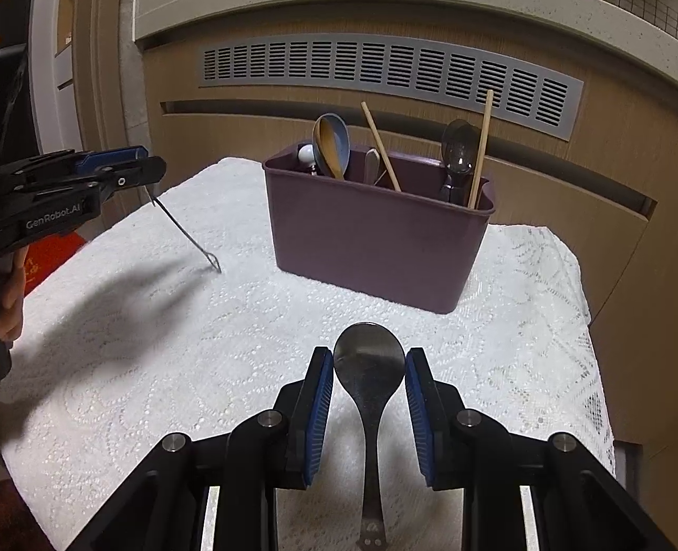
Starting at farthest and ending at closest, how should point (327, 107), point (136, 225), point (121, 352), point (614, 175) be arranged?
point (327, 107) → point (136, 225) → point (614, 175) → point (121, 352)

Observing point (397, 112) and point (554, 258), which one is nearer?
point (554, 258)

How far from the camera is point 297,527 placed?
0.141m

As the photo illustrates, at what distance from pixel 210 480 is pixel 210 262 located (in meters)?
0.279

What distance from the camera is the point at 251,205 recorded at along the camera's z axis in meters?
0.411

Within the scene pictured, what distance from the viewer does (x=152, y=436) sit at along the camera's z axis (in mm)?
176

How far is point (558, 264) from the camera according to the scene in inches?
11.27

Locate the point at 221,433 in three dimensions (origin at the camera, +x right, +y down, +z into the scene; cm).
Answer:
(-7.9, 10.2, 18.5)

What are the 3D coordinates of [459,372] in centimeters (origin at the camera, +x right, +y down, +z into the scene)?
(8.9, 7.3, 22.3)

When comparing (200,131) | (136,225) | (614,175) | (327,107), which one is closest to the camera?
(614,175)

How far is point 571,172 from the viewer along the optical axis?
0.307m

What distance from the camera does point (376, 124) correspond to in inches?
15.70

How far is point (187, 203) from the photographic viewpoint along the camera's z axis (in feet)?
1.369

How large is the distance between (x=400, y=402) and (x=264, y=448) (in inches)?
6.17

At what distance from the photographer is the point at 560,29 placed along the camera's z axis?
0.674 feet

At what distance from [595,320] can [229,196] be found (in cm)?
57.6

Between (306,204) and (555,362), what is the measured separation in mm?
239

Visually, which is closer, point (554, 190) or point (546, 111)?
point (546, 111)

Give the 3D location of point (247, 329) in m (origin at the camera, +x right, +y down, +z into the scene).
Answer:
(-0.075, 0.044, 0.255)

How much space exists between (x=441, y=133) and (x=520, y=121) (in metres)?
0.102

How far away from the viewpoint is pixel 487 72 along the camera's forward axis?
0.944 ft

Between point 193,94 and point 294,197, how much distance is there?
43.2 centimetres
